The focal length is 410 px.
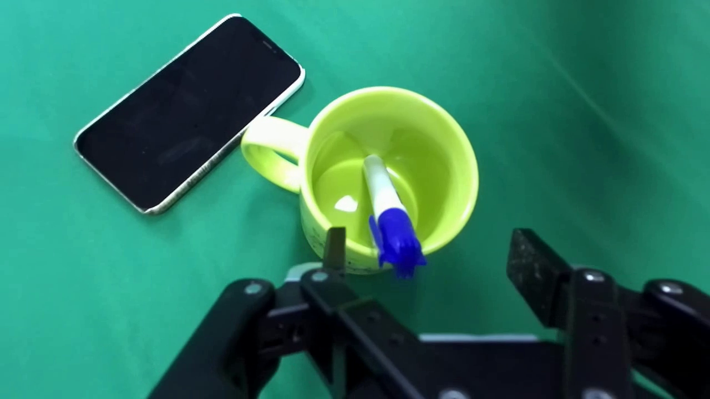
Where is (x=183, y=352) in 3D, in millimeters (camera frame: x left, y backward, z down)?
(38, -90, 33)

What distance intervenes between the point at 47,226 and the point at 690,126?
47.8cm

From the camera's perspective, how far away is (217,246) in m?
0.260

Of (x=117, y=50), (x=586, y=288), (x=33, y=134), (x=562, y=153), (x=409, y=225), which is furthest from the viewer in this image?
(x=562, y=153)

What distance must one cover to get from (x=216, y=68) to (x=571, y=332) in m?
0.273

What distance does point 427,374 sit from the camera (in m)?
0.074

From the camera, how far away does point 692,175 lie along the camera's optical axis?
32.4 centimetres

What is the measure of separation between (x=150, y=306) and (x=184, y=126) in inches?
4.61

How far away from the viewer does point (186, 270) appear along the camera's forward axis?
25.4 centimetres

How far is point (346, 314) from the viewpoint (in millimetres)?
95

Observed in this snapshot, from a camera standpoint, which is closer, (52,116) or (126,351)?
(126,351)

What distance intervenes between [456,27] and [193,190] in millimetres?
238

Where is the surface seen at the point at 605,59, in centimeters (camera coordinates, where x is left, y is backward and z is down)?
(-20.8, -34.1, -12.0)

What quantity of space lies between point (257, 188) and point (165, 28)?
13.7 centimetres

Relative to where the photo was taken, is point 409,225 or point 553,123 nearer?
point 409,225

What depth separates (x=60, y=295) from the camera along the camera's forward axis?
0.241 m

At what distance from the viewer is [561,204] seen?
0.990 ft

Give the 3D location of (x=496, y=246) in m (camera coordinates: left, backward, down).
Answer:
(-0.098, -0.287, 0.031)

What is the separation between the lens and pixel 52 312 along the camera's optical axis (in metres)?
0.238

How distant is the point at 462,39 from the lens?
326 mm

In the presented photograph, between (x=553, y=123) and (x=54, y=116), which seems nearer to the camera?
(x=54, y=116)

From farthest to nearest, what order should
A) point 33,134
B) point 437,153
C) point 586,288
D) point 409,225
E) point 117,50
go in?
1. point 117,50
2. point 33,134
3. point 437,153
4. point 409,225
5. point 586,288

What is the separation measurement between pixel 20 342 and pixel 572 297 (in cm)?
28.4
